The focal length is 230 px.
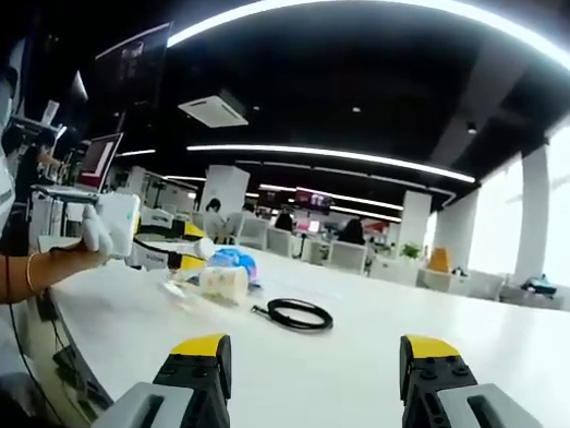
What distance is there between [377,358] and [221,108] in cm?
425.1

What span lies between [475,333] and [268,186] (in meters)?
5.55

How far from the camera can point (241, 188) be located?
18.706 feet

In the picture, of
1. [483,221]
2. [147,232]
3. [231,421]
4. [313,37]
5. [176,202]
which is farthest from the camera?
[176,202]

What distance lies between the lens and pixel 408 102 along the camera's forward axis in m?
2.80

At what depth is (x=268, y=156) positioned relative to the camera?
559.6 centimetres

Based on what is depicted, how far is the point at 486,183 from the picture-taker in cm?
345.3

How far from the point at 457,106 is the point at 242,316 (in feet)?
12.12

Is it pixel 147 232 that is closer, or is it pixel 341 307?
pixel 147 232

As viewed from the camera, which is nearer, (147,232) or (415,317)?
(147,232)

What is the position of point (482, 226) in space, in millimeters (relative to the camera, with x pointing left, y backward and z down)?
(-3838, -3324, 152)

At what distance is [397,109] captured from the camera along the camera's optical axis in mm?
3057

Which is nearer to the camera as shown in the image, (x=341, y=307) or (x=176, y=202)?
(x=341, y=307)

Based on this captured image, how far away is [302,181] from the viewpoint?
566.9 centimetres

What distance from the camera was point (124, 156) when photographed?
17.735 ft

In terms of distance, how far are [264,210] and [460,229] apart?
473.2 centimetres

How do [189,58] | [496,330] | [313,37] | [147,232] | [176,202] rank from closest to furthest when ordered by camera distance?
[147,232]
[496,330]
[313,37]
[189,58]
[176,202]

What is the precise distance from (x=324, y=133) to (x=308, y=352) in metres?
4.52

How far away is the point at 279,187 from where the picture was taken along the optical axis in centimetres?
573.8

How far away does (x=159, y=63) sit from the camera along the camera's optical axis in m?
2.74

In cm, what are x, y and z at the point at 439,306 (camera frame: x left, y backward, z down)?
(-56.8, -66.7, 33.5)

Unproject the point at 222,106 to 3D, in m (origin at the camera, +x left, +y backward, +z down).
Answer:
(1.122, -3.664, -1.889)

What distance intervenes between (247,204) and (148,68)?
155.31 inches
